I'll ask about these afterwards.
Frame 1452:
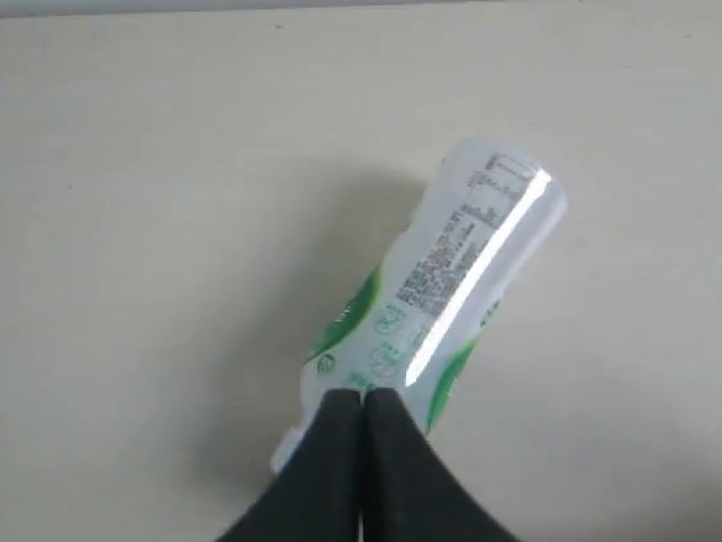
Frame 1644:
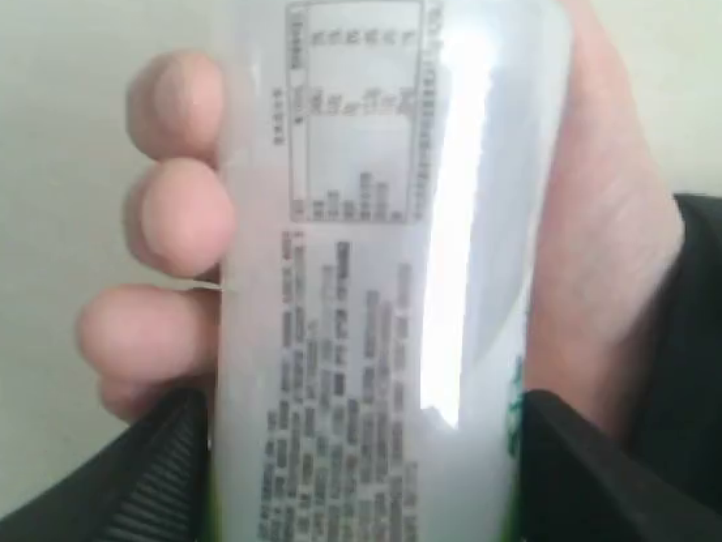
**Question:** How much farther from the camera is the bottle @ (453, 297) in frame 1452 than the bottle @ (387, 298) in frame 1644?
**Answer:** 17.8 centimeters.

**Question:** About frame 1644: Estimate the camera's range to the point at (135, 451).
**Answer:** 9.2 centimeters.

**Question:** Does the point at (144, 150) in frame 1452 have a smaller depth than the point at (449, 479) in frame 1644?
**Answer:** Nope.

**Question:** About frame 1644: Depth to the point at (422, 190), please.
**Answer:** 9.1 centimeters.

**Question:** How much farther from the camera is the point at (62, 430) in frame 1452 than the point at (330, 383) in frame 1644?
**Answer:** 23.2 centimeters.

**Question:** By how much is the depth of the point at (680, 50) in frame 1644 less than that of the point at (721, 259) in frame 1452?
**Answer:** 13.0 centimeters.

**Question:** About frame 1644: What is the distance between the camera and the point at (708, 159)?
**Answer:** 19.7 centimeters.

